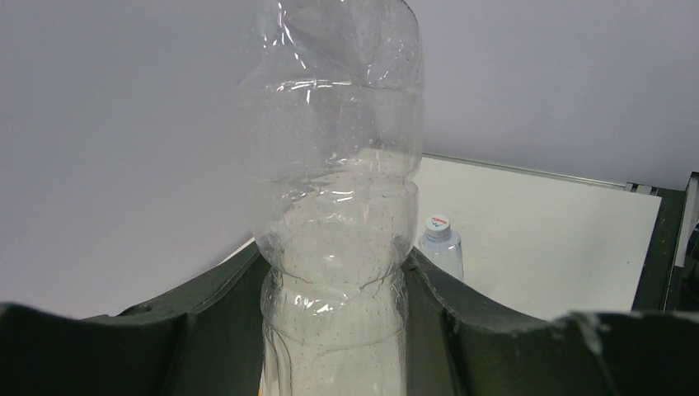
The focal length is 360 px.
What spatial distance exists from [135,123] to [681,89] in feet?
3.08

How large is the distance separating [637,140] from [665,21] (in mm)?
214

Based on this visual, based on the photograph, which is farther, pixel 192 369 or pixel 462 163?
pixel 462 163

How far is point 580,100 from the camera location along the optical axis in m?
0.71

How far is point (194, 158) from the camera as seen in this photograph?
27.77 inches

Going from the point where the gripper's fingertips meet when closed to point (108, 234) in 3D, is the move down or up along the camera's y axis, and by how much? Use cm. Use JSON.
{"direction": "down", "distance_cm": 3.9}

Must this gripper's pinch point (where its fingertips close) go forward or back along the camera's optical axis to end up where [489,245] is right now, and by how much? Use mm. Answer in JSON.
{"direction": "forward", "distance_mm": 503}

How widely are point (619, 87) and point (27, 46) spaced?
0.96 m

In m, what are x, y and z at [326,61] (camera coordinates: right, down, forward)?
(-0.005, -0.036, 0.090)

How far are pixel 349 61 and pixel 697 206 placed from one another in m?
0.81

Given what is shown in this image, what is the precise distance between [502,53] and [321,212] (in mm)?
816

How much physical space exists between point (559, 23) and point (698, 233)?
43.8 cm

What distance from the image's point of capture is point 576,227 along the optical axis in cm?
63.8

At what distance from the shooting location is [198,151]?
0.70 metres

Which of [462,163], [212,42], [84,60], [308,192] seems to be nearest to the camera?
[308,192]

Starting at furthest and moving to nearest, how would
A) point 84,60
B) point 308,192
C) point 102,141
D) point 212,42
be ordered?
point 212,42, point 102,141, point 84,60, point 308,192

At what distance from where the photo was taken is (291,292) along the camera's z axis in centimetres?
9.2

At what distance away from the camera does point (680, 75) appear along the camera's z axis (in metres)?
0.59

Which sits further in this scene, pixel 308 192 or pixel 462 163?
pixel 462 163

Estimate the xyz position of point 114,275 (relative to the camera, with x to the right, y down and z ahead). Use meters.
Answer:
(-0.425, 0.134, 0.646)

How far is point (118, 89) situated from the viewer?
57.9 cm

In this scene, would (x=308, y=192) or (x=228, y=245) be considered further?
(x=228, y=245)

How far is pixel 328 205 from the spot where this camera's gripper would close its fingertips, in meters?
0.06

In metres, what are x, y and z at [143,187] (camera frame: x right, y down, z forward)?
(-0.372, -0.027, 0.645)

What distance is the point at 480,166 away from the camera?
2.838ft

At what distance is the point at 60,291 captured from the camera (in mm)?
586

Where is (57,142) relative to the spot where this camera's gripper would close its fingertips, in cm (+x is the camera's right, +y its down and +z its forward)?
(-43.7, -10.9, 38.7)
